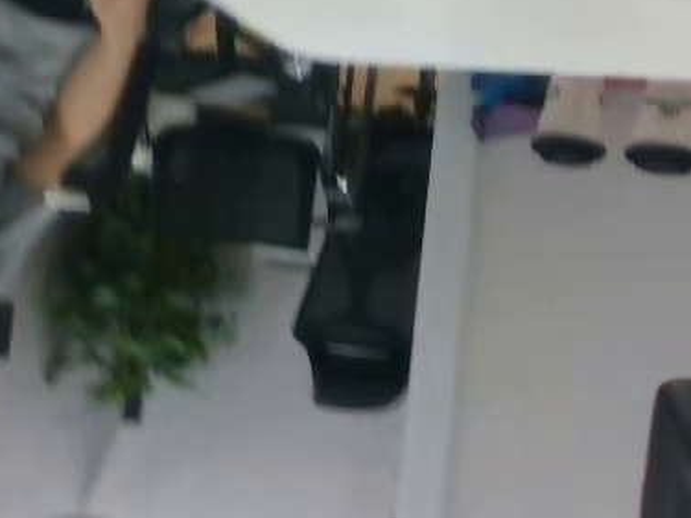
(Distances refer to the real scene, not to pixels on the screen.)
point-to-point distance the spot at pixel (538, 493)–the spot at pixel (614, 447): 0.12 m
the spot at pixel (387, 430) depth estimate: 4.90 m
the spot at pixel (658, 152) depth from viewpoint: 1.38 m
camera-to-spot at pixel (538, 493) distance: 1.54 m
the spot at pixel (614, 447)/the spot at pixel (321, 364) farther from lens: The spot at pixel (321, 364)
